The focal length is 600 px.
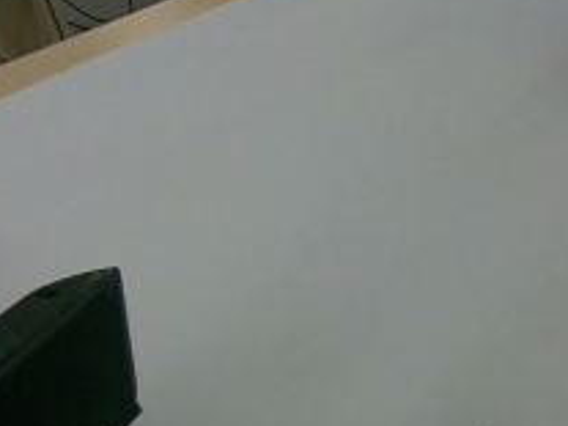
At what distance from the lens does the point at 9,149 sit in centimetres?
35.9

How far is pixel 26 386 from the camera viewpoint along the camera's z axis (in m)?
0.072

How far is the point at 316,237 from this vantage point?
10.67 inches

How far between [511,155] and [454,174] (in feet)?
0.118

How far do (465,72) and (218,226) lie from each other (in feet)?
0.635

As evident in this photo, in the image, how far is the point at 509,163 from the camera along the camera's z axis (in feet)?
0.972

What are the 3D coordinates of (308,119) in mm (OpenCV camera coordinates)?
(16, -54, 350)

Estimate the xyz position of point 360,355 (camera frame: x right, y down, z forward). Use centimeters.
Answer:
(2.9, 5.3, 21.8)

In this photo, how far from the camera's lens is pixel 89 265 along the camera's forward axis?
276mm

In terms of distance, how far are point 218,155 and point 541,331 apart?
192mm

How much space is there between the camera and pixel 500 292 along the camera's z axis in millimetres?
232

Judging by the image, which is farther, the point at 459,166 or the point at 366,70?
the point at 366,70

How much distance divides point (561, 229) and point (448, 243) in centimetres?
5.2

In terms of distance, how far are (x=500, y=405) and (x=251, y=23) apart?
350mm

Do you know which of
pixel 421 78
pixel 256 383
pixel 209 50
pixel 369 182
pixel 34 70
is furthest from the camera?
pixel 34 70

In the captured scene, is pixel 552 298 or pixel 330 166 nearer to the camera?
pixel 552 298

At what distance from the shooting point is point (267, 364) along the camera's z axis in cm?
22.2

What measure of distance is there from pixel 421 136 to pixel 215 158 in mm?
112

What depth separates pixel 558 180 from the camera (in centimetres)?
28.1

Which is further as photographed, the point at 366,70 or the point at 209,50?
the point at 209,50

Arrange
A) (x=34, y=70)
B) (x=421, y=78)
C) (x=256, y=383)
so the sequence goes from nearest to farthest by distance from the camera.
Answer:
(x=256, y=383)
(x=421, y=78)
(x=34, y=70)

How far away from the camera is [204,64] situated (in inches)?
16.34

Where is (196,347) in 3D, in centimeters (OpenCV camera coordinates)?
(-3.3, 5.2, 23.2)
